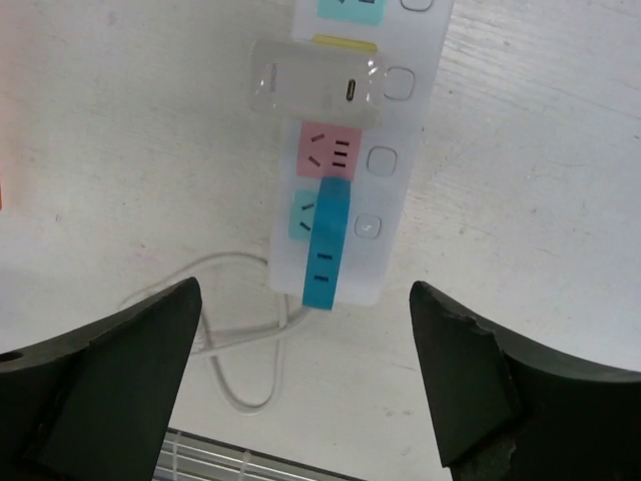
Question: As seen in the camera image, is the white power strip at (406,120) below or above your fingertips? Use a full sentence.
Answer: In the camera image, the white power strip at (406,120) is above the fingertips.

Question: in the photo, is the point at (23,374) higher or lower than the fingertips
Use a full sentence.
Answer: In the photo, the point at (23,374) appears lower than the fingertips.

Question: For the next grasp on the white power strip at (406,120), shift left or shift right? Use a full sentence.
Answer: For alignment with the white power strip at (406,120), the direction of travel is right.

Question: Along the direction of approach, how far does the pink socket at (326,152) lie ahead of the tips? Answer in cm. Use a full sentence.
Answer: The approach-axis offset between the TCP and the pink socket at (326,152) is 10.3 cm.

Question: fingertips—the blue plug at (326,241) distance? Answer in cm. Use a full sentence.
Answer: The gap from the gripper tips to the blue plug at (326,241) is around 4.4 cm.

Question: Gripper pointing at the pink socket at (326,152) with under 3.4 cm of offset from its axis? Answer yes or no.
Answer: yes

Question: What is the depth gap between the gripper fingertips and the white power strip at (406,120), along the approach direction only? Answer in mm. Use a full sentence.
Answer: Along the tool axis, the white power strip at (406,120) sits beyond the tool tip by 108 mm.

